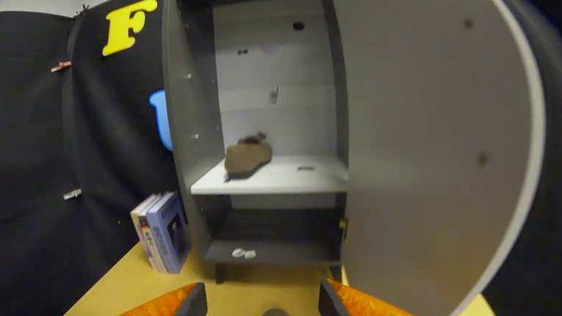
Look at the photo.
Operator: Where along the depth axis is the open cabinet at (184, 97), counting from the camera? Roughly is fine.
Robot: The depth is 47 cm.
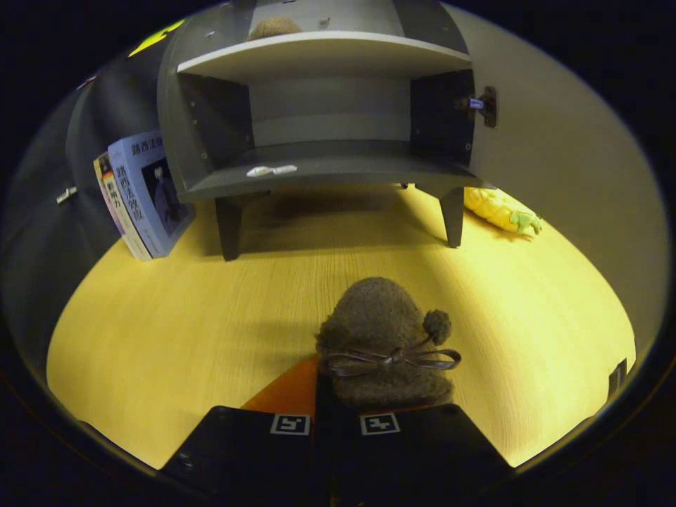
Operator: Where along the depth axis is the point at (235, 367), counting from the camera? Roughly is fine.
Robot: The depth is 16 cm.
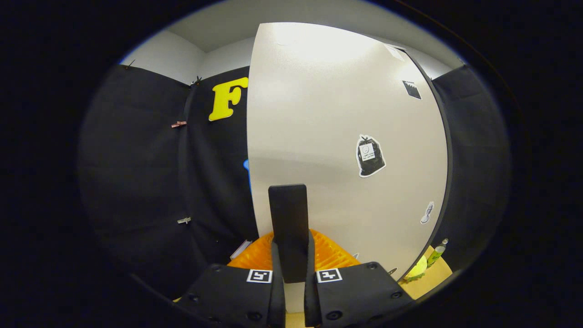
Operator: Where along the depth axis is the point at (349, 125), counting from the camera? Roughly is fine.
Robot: The depth is 17 cm.
